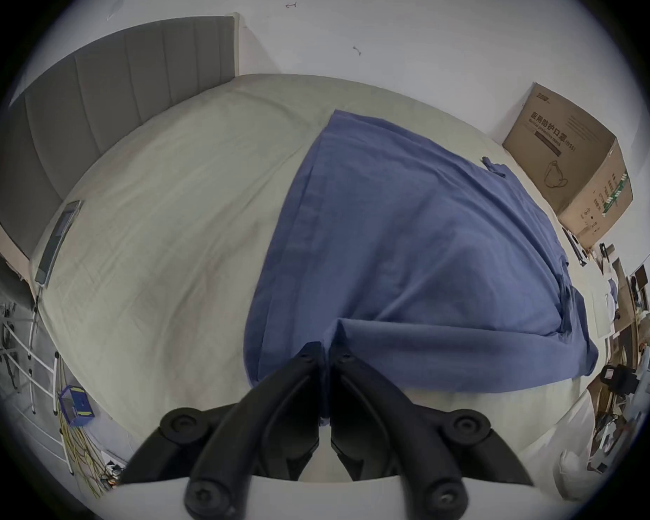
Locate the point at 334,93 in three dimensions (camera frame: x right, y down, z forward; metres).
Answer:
(0.029, -0.505, 0.468)

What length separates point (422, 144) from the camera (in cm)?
28.7

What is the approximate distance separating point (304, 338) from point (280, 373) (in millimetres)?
56

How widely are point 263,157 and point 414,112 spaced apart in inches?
22.79

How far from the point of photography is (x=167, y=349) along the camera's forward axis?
0.353 feet

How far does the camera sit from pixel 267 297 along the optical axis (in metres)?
0.141

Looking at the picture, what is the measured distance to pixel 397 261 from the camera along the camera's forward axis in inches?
6.66

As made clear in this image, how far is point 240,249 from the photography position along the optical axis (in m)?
0.158

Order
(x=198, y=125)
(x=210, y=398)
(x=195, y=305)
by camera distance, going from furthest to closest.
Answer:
1. (x=198, y=125)
2. (x=195, y=305)
3. (x=210, y=398)

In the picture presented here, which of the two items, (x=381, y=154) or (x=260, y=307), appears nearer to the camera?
(x=260, y=307)

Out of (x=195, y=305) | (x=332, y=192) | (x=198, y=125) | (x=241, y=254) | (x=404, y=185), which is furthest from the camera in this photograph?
(x=198, y=125)

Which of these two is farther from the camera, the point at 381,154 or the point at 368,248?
the point at 381,154

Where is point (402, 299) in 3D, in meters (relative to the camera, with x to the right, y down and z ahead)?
(0.061, 0.031, 0.147)

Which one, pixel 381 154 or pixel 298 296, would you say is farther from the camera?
pixel 381 154

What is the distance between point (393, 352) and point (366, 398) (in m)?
0.070

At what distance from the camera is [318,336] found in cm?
13.1

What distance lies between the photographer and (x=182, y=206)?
175 millimetres

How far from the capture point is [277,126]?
0.940 ft

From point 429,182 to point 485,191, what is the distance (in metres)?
0.126

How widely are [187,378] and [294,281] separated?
4.29 inches

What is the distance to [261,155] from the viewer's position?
9.17 inches

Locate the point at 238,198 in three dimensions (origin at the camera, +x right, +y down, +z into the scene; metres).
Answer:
(-0.089, -0.064, 0.188)

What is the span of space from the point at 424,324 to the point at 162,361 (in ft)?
0.652
